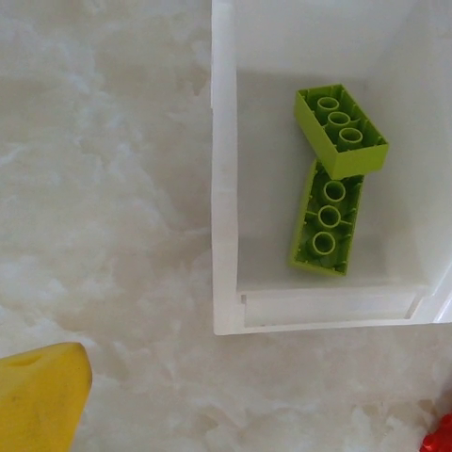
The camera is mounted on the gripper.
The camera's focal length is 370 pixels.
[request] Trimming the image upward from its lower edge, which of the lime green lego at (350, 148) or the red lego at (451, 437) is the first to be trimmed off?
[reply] the red lego
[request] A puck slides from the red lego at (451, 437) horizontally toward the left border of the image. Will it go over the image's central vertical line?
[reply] yes
